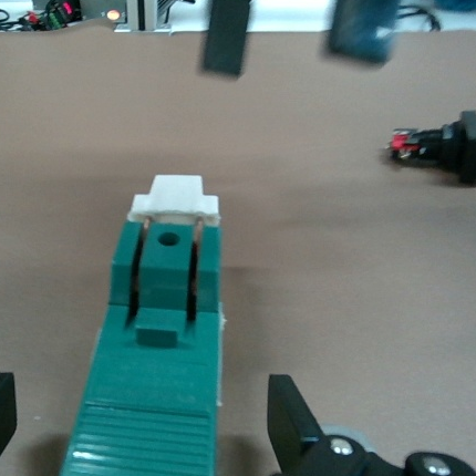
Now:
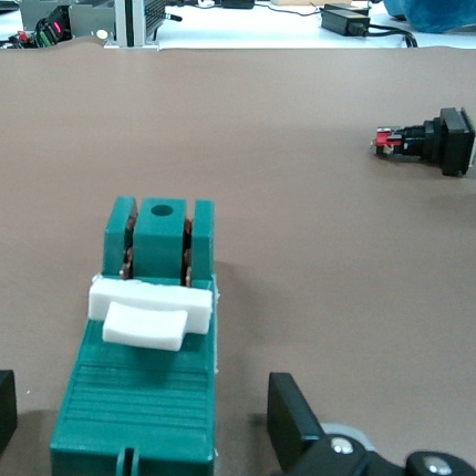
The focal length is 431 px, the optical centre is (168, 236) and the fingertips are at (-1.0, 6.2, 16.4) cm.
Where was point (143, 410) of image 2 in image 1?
[146, 455]
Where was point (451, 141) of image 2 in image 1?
[469, 148]
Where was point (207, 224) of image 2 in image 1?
[214, 254]
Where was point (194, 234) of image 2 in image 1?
[200, 266]
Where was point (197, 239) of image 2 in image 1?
[203, 273]
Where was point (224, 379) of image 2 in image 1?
[227, 402]
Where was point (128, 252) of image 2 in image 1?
[135, 283]
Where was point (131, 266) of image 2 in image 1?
[137, 297]
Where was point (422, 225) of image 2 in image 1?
[434, 239]
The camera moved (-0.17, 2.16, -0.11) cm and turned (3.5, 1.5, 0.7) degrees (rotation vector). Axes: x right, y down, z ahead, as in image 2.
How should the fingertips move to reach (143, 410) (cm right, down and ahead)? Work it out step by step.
Match in image 1: (146, 455)
Lens distortion: small
Corrected for the turn = (146, 455) rotated by (-3.5, -1.5, -0.7) degrees = (137, 490)
Disparity in y = 490 − 410 = 80 px
Pixels from centre = 490 − 236 = 254 px
Depth = (focal length × move down − pixels from centre × move ahead) ÷ disparity = (431 × 2.16 − 254 × (-0.11)) ÷ 80 = (930.96 − (-27.94)) ÷ 80 = 958.9 ÷ 80 = 12.0 cm
Right of the camera = (x − centre x) × depth ÷ focal length = (143 − 168) × 12.0 ÷ 431 = -0.7 cm
Down from the camera = (y − centre y) × depth ÷ focal length = (410 − 236) × 12.0 ÷ 431 = 4.8 cm
Offset = (right, down, depth) − fingertips = (-0.7, 4.8, 12.0) − (-1.0, 6.2, 16.4) = (0.3, -1.4, -4.4) cm
Between the fingers? maybe
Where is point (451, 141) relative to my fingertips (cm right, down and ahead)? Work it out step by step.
Match in image 1: (469, 148)
Lens distortion: small
Corrected for the turn = (469, 148) rotated by (-3.5, -1.5, -0.7) degrees = (449, 173)
Disparity in y = 173 − 141 = 32 px
Pixels from centre = 173 − 236 = -63 px
Depth = (focal length × move down − pixels from centre × move ahead) ÷ disparity = (431 × 2.16 − (-63) × (-0.11)) ÷ 32 = (930.96 − 6.93) ÷ 32 = 924.03 ÷ 32 = 28.9 cm
Right of the camera ≈ 19.2 cm
Down from the camera ≈ -6.5 cm
Offset = (right, down, depth) − fingertips = (19.2, -6.5, 28.9) − (-1.0, 6.2, 16.4) = (20.2, -12.7, 12.5) cm
Between the fingers? no
